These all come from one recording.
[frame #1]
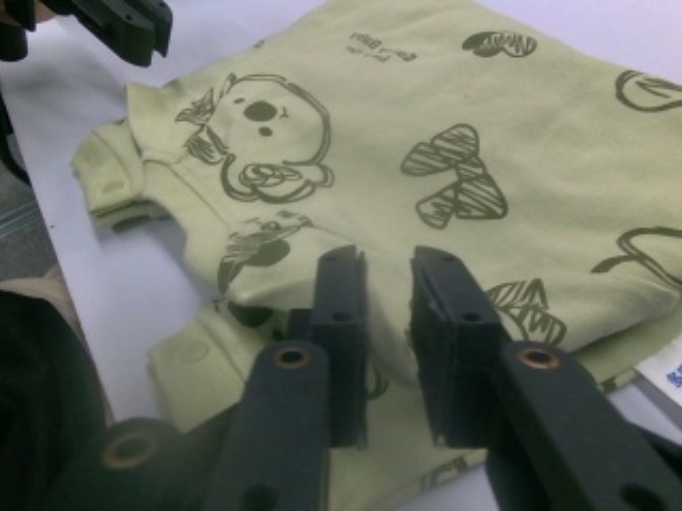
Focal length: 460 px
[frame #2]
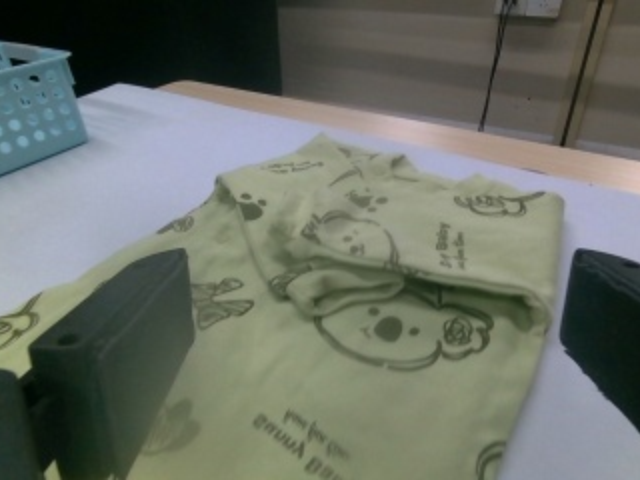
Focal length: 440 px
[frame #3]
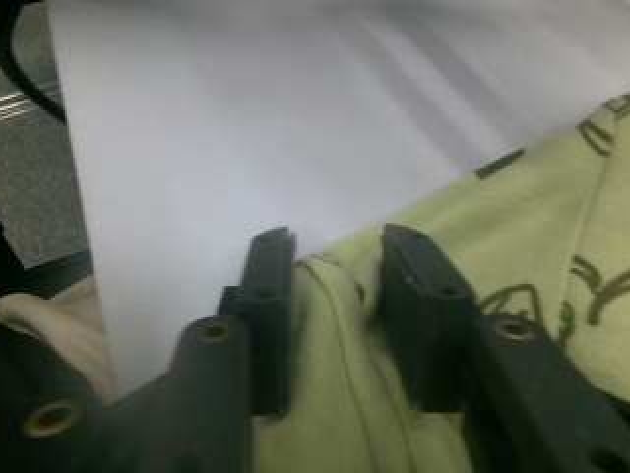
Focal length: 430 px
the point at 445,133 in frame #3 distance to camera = 148 millimeters.
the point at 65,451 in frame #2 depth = 62 millimeters.
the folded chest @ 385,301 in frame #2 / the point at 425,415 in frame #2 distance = 68 millimeters.
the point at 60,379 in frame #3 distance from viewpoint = 195 millimeters.
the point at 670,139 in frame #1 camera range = 162 millimeters.
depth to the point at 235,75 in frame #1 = 236 millimeters.
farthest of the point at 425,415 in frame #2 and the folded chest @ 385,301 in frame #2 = The folded chest @ 385,301 in frame #2.
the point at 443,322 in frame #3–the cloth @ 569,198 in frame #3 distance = 61 millimeters.
